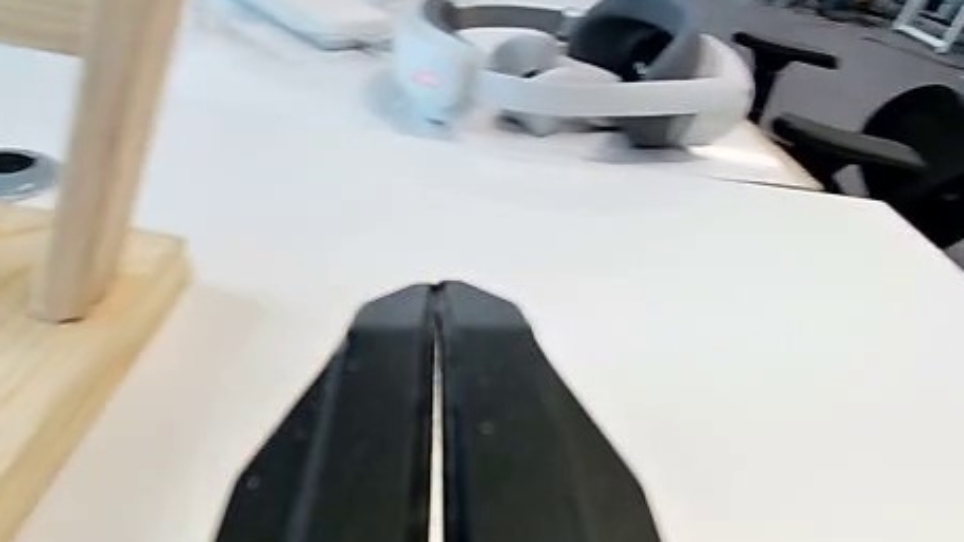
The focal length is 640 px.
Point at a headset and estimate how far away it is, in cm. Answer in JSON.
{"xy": [646, 87], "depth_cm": 48.2}
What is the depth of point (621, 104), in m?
0.48
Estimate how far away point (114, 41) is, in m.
0.19
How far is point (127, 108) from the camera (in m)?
0.20
